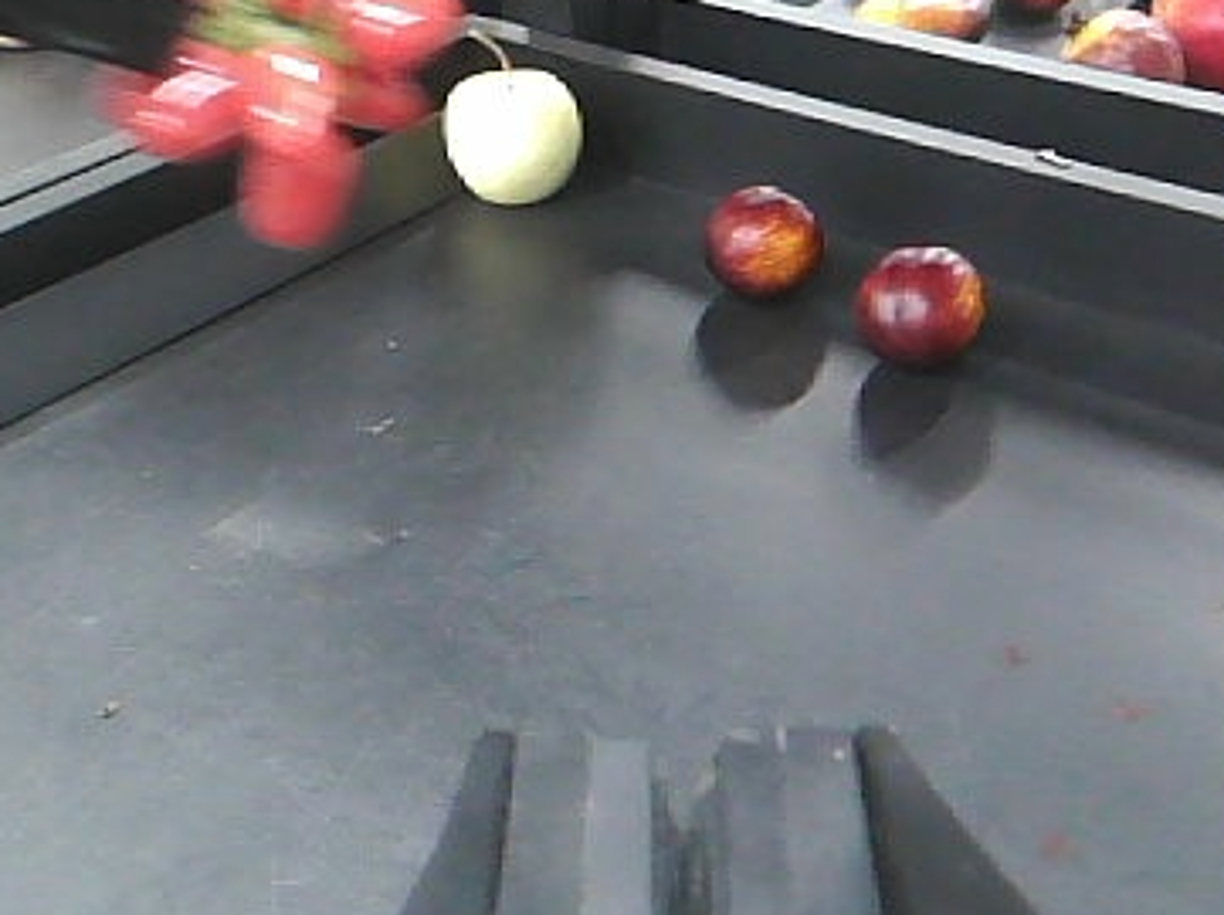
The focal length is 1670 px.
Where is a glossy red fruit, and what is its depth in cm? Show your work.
Location: (923, 296)
Edge pixels: (856, 306), (984, 306)
Span in pixels = 984 − 856 = 128 px
True span ≈ 6.2 cm
Depth = focal length × true span / span in pixels = 1670 × 6.2 / 128 = 80.9 cm
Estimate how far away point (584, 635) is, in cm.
66.7
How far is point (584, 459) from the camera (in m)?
0.775
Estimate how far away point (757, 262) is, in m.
0.867
